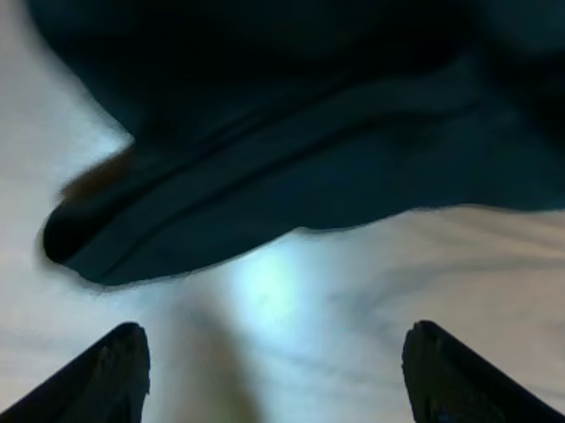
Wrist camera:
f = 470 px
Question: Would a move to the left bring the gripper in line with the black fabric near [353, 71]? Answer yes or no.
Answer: No

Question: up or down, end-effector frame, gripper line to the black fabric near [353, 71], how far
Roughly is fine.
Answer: 4 cm up

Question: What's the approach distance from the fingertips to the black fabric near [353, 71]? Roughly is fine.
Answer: 8 cm

